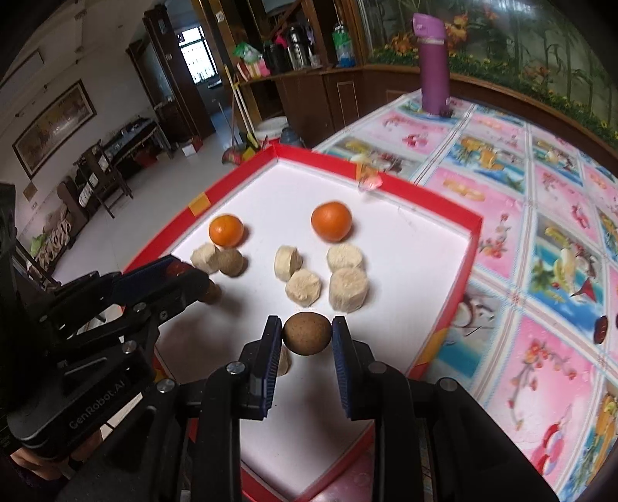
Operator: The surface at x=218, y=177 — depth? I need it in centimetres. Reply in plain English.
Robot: Seen from the camera, the surface at x=218, y=177 lies at a depth of 192.4 cm.
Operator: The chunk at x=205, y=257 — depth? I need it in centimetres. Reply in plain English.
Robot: Seen from the camera, the chunk at x=205, y=257 lies at a depth of 18.8 cm.
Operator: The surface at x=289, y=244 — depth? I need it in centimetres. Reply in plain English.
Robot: Seen from the camera, the surface at x=289, y=244 lies at a depth of 20.3 cm.
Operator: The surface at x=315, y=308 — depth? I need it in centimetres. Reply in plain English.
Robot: Seen from the camera, the surface at x=315, y=308 lies at a depth of 16.4 cm.
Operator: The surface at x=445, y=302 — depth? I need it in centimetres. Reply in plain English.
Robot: Seen from the camera, the surface at x=445, y=302 lies at a depth of 14.7 cm.
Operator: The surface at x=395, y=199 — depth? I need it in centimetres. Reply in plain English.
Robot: Seen from the camera, the surface at x=395, y=199 lies at a depth of 21.0 cm.
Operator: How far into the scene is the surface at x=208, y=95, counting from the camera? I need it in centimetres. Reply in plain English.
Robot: The depth of the surface at x=208, y=95 is 315.0 cm.
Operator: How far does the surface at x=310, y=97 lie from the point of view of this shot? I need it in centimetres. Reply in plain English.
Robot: Seen from the camera, the surface at x=310, y=97 lies at a depth of 119.6 cm.
